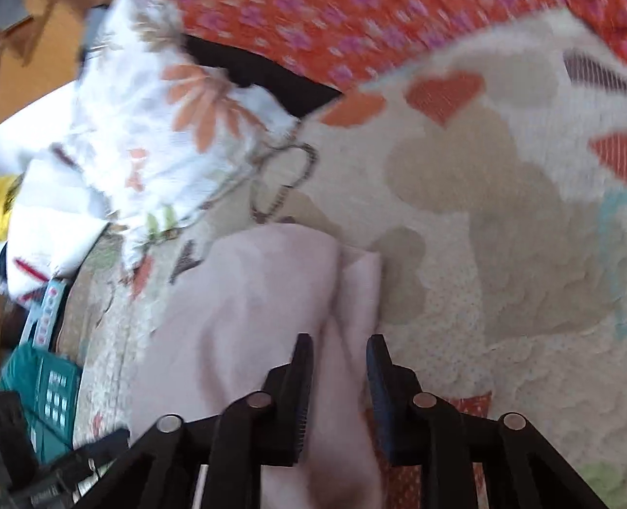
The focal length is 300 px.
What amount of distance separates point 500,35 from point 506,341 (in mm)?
363

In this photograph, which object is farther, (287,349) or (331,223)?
(331,223)

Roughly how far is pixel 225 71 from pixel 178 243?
10.77 inches

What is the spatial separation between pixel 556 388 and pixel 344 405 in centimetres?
11.6

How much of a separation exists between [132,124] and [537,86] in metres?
0.510

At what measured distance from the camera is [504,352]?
129mm

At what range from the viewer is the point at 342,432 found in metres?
0.136

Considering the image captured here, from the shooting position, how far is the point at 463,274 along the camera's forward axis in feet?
0.544

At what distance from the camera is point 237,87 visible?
0.381m

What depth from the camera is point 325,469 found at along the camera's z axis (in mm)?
120

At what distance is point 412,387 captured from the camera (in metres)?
0.084

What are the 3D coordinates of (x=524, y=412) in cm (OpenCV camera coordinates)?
(10.5, 7.9, 10.7)

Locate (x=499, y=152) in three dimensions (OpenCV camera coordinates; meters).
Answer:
(0.136, -0.078, 0.182)

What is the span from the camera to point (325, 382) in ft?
0.510

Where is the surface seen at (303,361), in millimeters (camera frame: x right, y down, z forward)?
(-4, 39, 104)

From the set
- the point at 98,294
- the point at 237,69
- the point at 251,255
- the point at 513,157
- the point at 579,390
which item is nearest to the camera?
the point at 579,390

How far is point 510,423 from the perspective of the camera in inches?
2.30

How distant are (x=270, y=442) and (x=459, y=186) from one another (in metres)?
0.198

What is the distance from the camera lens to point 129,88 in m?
0.328

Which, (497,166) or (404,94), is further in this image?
(404,94)

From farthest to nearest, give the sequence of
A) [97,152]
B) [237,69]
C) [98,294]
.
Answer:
1. [98,294]
2. [97,152]
3. [237,69]

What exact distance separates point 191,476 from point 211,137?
1.300ft
